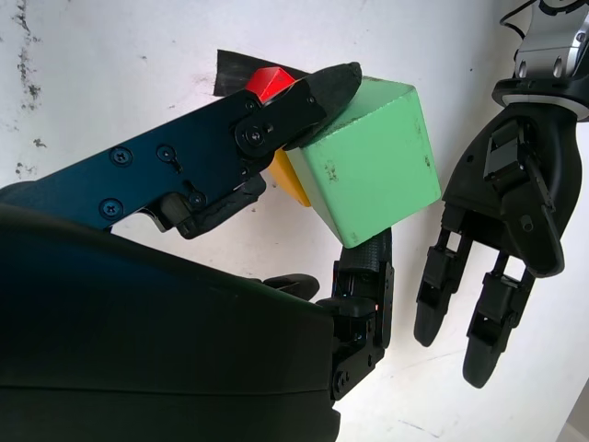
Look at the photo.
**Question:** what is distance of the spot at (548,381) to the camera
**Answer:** About 60.9 cm.

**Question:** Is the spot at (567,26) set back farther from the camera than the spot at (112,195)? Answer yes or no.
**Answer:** Yes.

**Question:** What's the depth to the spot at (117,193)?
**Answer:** About 7.2 cm.

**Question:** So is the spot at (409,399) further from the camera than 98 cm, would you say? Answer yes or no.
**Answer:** No.

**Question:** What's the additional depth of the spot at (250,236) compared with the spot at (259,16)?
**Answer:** About 5.9 cm.

